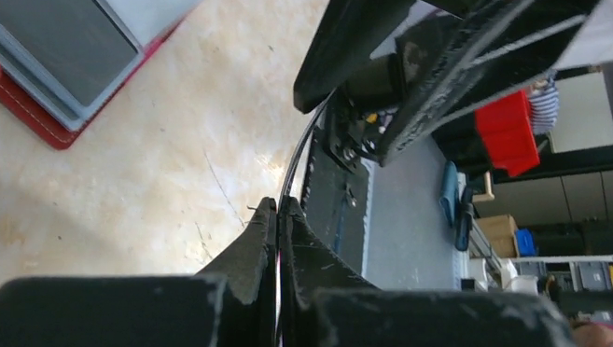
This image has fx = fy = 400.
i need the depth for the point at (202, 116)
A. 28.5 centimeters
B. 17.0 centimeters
A. 28.5 centimeters

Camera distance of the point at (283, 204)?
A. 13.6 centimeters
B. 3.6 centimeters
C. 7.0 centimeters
A. 13.6 centimeters

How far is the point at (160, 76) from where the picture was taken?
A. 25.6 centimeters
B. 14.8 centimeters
A. 25.6 centimeters

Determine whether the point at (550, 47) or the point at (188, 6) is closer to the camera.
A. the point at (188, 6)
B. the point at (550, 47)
B. the point at (550, 47)

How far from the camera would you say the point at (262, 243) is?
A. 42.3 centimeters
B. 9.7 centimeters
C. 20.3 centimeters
B. 9.7 centimeters

